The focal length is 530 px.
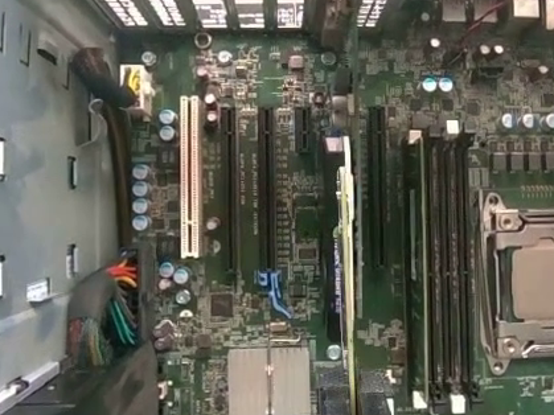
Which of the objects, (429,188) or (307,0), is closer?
(307,0)

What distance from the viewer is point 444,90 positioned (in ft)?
0.93

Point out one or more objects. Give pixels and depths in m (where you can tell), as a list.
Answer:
- ram (347,264)
- square socket (548,283): 0.283 m

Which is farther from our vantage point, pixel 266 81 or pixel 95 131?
pixel 266 81

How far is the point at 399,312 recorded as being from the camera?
29.1 cm

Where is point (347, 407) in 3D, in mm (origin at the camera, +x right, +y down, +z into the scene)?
(18, 52, 137)

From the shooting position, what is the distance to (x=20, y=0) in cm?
18.8

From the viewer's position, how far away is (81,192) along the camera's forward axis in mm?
245

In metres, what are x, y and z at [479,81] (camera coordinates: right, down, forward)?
(0.117, -0.073, 0.292)

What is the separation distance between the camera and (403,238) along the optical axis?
0.29 metres

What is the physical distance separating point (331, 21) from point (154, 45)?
10.3 cm

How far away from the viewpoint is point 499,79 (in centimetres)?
29.2

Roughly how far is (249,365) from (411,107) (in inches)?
6.60

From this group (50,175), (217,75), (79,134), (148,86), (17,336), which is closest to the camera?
(17,336)

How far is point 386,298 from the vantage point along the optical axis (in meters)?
0.29

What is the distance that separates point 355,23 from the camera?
0.24 m

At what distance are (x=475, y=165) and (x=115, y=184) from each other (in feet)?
0.66
